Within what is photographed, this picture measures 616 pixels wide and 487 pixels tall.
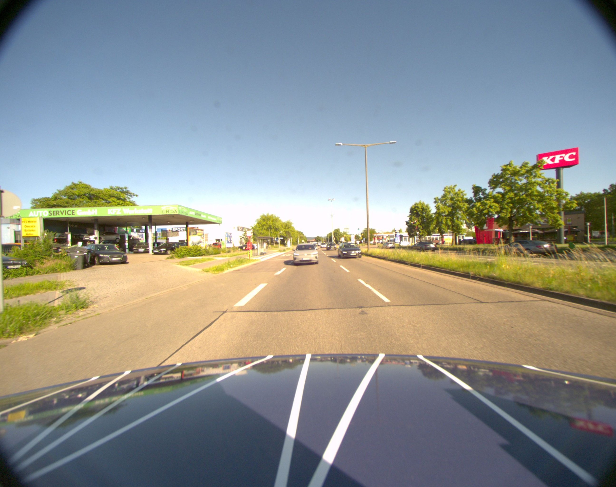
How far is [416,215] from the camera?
175 ft

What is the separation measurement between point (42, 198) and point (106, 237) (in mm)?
21944

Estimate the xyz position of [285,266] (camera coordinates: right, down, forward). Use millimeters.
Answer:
(-1792, 1571, 16432)

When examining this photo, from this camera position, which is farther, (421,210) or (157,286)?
(421,210)

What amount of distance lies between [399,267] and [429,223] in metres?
35.0

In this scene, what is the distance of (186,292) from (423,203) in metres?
57.1

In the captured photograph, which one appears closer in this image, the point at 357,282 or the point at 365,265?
the point at 357,282

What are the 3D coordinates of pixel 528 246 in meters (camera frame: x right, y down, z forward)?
(19.30, 0.04, 19.07)

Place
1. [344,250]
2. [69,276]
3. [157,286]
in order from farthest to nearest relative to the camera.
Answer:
[344,250]
[69,276]
[157,286]

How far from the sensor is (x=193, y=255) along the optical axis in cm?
2526

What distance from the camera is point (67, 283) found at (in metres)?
9.76

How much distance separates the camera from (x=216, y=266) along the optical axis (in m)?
15.9

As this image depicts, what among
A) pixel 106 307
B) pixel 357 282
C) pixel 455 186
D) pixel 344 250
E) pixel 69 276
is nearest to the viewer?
pixel 106 307

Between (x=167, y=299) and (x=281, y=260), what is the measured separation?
1478cm

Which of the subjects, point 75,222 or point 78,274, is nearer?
point 78,274

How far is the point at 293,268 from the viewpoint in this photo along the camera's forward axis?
14938 mm

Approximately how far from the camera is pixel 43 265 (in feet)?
41.7

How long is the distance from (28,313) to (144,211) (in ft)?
79.4

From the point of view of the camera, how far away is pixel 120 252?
17.4m

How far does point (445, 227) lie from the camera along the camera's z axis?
3945cm

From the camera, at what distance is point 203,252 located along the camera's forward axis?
27.3 m

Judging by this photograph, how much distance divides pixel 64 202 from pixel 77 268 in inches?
1493

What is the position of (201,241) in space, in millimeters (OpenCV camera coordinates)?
(-14126, -526, 28484)
